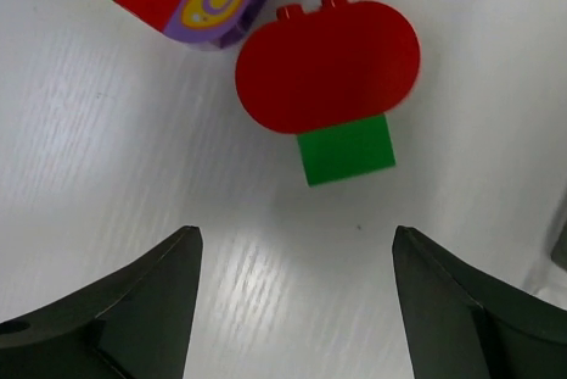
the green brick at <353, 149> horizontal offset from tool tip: Right by 2.0 centimeters
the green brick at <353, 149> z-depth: 16.6 centimeters
